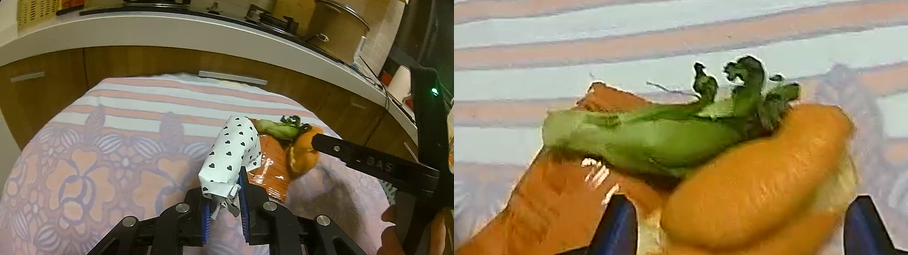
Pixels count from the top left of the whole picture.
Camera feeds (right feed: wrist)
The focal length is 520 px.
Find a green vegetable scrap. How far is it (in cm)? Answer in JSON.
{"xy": [663, 130], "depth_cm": 16.7}
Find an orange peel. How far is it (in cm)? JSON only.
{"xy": [747, 214], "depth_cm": 13.6}
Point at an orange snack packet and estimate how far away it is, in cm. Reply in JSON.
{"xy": [545, 222], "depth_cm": 17.0}
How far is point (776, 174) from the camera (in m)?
0.140
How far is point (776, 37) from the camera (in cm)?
21.8
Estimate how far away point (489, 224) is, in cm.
17.7
